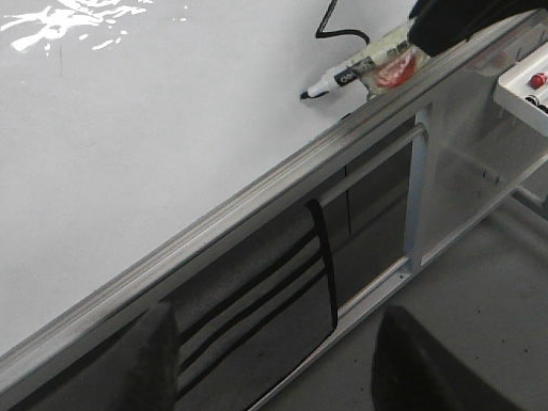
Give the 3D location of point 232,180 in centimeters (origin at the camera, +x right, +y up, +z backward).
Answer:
(-2.8, 1.6, -34.7)

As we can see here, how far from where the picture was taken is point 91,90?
29.5 centimetres

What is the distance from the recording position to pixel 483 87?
54.7cm

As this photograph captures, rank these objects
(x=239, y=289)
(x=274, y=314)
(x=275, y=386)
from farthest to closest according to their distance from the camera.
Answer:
1. (x=275, y=386)
2. (x=274, y=314)
3. (x=239, y=289)

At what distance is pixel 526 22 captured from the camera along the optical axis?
43.2 centimetres

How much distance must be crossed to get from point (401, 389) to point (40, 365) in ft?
0.922

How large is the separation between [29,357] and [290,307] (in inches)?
11.22

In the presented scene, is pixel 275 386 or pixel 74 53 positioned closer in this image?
pixel 74 53

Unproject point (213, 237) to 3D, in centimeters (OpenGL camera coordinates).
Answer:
(-4.0, -2.1, -34.7)

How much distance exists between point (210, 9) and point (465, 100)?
320 millimetres

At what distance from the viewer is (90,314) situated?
1.062ft

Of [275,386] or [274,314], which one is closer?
[274,314]

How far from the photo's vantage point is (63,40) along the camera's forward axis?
28.4cm

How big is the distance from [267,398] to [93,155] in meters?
0.486

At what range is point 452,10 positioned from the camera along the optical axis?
0.263m

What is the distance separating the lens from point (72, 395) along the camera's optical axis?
0.250ft

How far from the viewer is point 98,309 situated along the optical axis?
12.81 inches

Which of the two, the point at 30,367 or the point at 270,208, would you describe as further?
the point at 270,208

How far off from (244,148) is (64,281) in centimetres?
13.5

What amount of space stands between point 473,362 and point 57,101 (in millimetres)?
1025

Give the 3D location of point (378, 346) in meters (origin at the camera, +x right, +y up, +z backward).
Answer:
(0.022, -0.029, -0.109)

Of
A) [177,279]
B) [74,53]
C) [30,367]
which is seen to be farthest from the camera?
[177,279]

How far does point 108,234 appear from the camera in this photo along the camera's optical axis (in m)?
0.317
